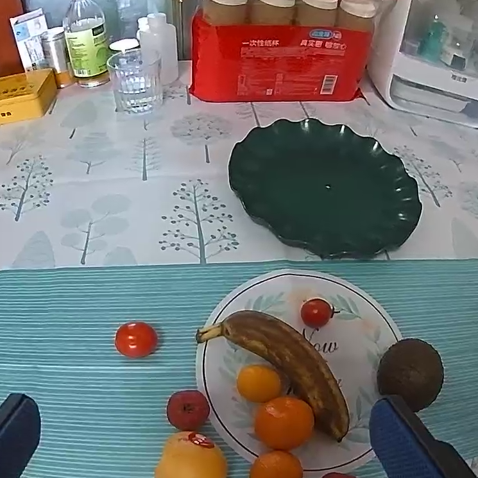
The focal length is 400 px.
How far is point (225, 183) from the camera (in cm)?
47.3
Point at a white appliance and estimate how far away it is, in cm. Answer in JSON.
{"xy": [446, 47], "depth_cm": 46.8}
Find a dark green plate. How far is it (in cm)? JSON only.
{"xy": [332, 194], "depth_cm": 45.3}
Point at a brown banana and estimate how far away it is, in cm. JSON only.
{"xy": [260, 333], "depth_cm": 32.8}
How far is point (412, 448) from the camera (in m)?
0.08
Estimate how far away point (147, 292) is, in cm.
38.7
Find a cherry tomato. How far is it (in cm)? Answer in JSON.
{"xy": [136, 339], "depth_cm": 33.0}
